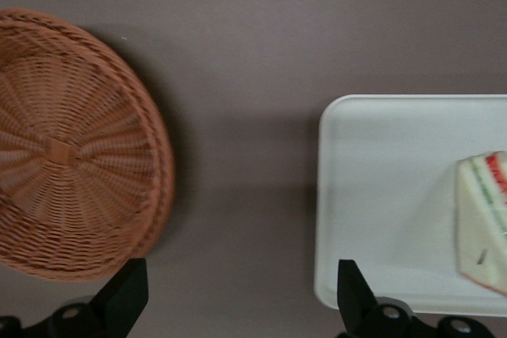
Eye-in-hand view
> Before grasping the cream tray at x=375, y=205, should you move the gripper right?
yes
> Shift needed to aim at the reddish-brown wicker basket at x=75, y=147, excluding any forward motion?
Translate 20.9 cm left and 3.2 cm up.
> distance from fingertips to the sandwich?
27.5 cm away.
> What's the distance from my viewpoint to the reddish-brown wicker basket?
36.9 cm from the camera.
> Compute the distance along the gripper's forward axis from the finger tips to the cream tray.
Approx. 20.5 cm.
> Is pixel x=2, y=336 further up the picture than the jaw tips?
No.
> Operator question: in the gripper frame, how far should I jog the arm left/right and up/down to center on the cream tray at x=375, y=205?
The gripper should go 13.6 cm right and 3.5 cm down.
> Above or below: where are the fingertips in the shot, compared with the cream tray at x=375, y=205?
In the shot, the fingertips are below the cream tray at x=375, y=205.
